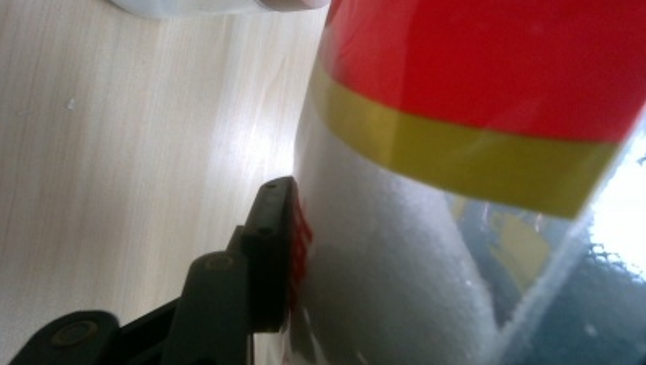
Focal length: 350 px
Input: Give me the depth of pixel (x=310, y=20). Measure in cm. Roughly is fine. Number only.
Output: 31
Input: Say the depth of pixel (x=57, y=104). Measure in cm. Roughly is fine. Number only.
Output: 14
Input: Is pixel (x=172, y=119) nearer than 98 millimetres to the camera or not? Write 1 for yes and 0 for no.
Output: 0
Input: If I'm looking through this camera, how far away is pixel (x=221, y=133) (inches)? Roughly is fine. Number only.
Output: 9
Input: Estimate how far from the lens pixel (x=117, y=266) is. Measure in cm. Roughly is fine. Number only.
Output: 18
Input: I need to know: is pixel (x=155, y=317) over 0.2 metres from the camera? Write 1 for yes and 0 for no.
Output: 0
